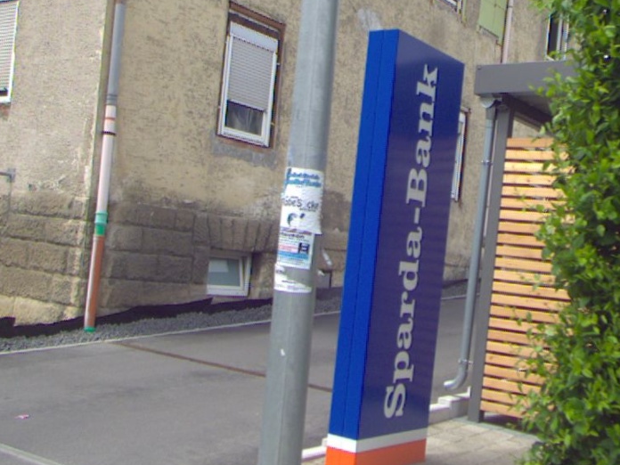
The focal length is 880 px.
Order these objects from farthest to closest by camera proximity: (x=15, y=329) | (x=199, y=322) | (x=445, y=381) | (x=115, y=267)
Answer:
(x=199, y=322) > (x=115, y=267) > (x=15, y=329) > (x=445, y=381)

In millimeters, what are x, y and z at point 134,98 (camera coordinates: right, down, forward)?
(-1990, -1472, 10252)

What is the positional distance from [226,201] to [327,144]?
767 centimetres

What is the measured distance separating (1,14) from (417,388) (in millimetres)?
8118

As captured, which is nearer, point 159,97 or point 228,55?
point 159,97

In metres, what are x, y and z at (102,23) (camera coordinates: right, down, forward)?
(-2.26, -2.20, 9.89)

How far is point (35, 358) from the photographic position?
8.46 m

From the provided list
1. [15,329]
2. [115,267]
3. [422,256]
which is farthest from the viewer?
[115,267]

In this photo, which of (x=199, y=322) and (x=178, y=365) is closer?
(x=178, y=365)

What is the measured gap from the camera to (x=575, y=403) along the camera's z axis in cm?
390

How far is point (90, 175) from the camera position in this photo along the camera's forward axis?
9.85 m

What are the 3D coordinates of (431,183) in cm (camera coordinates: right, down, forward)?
(75, -29, 533)

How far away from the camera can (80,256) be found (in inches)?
385

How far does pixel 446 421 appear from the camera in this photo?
6715 mm

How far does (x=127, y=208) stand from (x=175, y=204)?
29.5 inches

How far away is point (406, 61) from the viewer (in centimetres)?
503

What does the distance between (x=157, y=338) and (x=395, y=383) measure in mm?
5246

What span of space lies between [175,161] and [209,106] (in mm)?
896

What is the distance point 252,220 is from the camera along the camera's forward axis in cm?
1185

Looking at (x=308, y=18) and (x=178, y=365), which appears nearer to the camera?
(x=308, y=18)

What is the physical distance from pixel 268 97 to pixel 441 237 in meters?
6.99

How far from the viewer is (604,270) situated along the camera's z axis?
3.88 meters

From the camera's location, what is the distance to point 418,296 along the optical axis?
17.3ft
